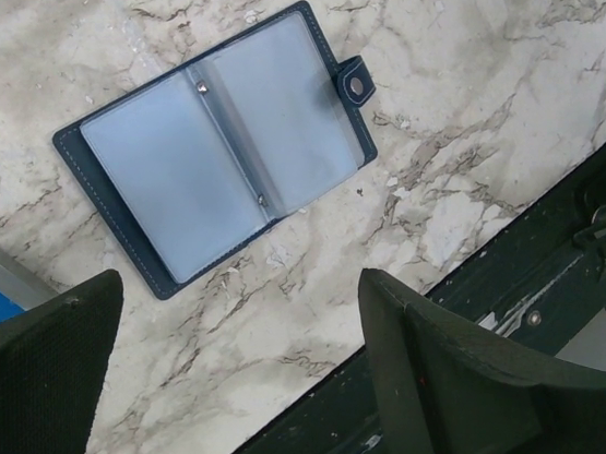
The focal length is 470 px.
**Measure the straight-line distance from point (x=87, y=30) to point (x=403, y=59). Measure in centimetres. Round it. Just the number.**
19

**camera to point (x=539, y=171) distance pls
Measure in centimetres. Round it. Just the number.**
37

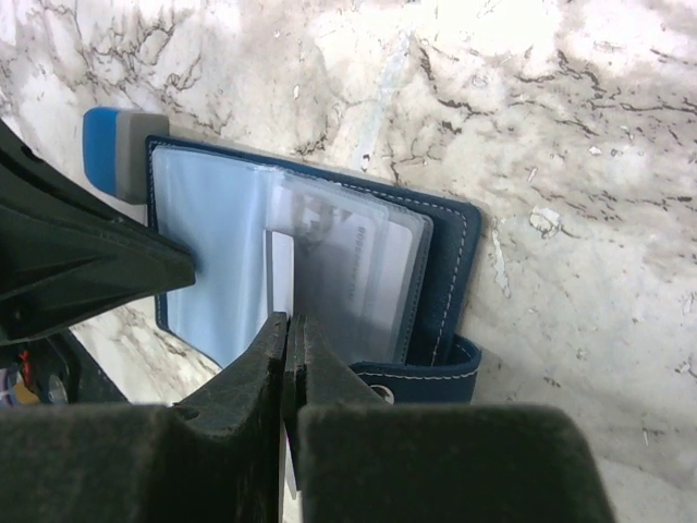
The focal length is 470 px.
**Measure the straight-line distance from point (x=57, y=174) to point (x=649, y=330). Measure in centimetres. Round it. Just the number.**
21

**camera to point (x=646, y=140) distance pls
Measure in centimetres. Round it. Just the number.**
12

